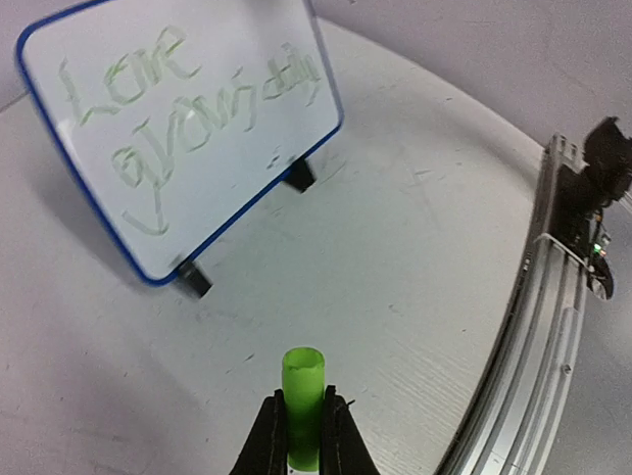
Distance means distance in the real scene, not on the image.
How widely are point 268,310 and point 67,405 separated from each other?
0.190 metres

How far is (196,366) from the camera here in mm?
248

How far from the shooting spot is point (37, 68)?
0.144 meters

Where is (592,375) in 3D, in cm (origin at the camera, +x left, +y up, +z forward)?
(-32.5, -16.2, 29.6)

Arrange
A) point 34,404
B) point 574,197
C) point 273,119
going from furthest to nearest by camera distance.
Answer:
point 574,197, point 273,119, point 34,404

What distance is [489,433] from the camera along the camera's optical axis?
0.808 feet

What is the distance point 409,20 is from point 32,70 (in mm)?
647

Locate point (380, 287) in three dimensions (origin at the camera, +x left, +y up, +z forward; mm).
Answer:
(-60, -47, 321)

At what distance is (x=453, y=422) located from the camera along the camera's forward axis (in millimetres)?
259

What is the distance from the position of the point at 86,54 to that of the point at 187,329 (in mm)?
219

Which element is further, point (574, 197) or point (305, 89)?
point (574, 197)

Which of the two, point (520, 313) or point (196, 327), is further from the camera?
point (520, 313)

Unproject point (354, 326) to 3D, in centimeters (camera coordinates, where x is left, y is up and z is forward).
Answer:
(-3.4, -7.7, 29.5)

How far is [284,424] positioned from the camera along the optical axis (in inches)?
3.13

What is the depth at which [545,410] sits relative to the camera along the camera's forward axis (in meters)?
0.263

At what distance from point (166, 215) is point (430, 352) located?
25.2 cm

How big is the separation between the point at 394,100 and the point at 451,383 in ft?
1.354

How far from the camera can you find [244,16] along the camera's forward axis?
266 millimetres

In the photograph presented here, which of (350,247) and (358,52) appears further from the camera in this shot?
(358,52)

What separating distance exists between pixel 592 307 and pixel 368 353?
0.322 meters

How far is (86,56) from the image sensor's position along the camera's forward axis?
16.8 centimetres

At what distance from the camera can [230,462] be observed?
0.702 feet

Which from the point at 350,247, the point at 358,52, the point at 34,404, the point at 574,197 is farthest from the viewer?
the point at 358,52
